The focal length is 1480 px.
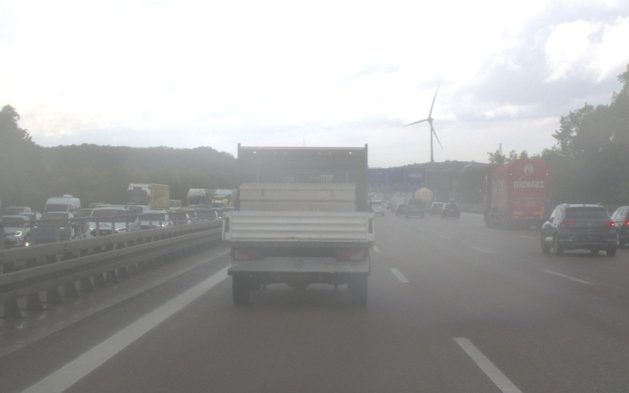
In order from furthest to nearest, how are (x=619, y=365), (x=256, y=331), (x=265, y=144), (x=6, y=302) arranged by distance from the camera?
(x=265, y=144) > (x=256, y=331) > (x=6, y=302) > (x=619, y=365)

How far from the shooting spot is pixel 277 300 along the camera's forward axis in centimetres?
1891

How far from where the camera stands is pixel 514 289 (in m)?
26.5

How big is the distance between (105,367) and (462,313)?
25.8 ft

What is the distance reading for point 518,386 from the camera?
12.3 metres

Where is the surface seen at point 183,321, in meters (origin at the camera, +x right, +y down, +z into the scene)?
(-1.67, 1.58, 18.83)

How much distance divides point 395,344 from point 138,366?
3.37m

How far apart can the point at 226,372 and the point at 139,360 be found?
3.76 ft

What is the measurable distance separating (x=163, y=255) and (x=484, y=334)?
12637mm

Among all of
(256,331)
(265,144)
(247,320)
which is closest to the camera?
(256,331)

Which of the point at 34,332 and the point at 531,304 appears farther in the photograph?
the point at 531,304

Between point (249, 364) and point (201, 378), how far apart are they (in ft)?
3.75

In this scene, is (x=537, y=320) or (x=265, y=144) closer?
(x=537, y=320)

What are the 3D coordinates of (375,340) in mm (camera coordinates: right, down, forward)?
(664, 1562, 16095)

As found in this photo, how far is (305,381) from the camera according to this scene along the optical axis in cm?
1257

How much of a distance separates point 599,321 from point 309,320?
3838 millimetres

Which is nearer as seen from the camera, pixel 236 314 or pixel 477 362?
pixel 477 362

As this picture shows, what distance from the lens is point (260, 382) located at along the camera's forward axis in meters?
12.4

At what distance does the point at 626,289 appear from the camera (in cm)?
2637

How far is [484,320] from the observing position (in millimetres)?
19402

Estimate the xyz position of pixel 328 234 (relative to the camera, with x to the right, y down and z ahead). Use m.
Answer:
(0.17, 0.47, 18.72)

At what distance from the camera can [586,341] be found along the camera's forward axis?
1628cm

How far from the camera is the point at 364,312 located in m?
20.4
